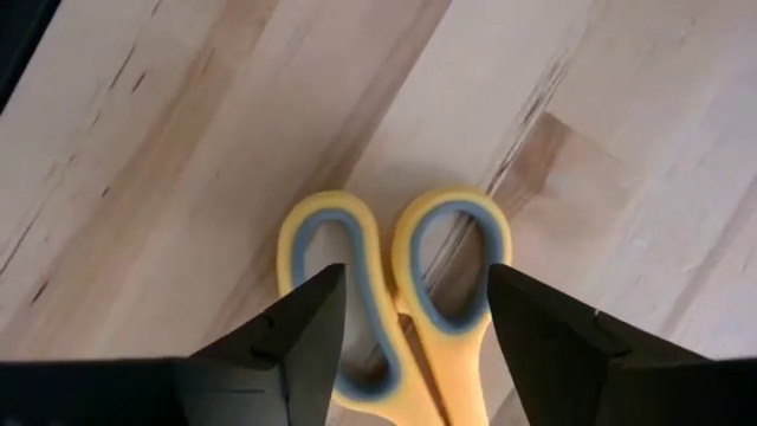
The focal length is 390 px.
Query: Figure out the distance from the fingertips to the yellow-handled scissors. I need it in cm.
Result: Around 5 centimetres to the yellow-handled scissors.
